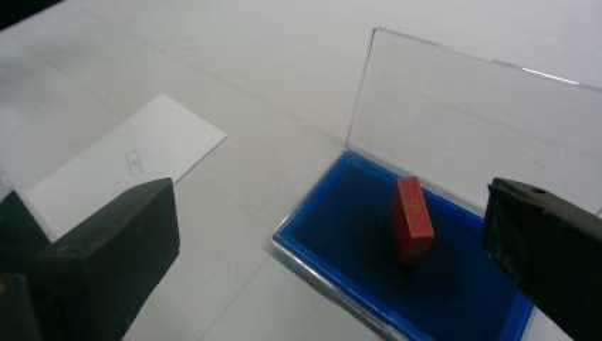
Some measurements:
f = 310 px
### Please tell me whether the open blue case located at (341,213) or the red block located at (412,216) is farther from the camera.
The open blue case.

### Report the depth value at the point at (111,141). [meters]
0.286 m.

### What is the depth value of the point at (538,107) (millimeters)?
238 mm.

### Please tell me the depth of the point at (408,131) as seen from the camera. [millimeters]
243 mm.

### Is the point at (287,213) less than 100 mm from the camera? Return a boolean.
False

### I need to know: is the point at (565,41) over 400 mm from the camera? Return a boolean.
False

